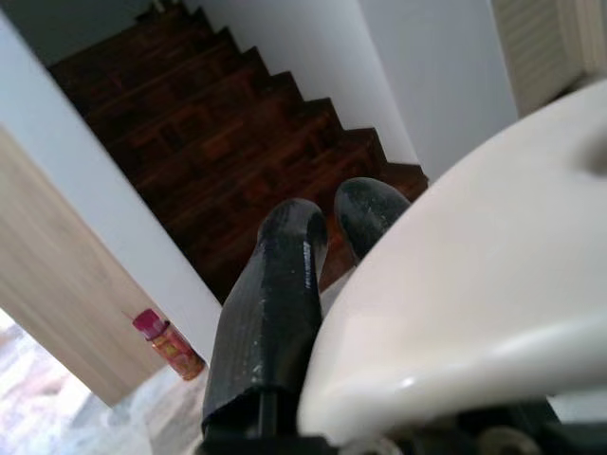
Please report the distance between the lens and the white casing at (456, 314).
Answer: 6.2 centimeters
I need to know if the red can at (168, 343) is closer than 300 centimeters to the camera. Return a boolean.
Answer: true
I need to know if point (267, 417) is closer than 4 centimeters to the camera. Return a boolean.
Answer: false
Is distance camera to point (429, 411) smaller than 4 centimeters? Return a boolean.
Answer: false
whether point (508, 249) is farther from the viewer than point (432, 211)
Return a boolean.
Answer: false
At what distance from the camera does point (569, 177) appear?
Answer: 6.7 centimeters
Report the depth value at point (300, 405).
Answer: 8.0 centimeters
What depth does the camera see point (588, 404) at?
Answer: 8.4 centimeters
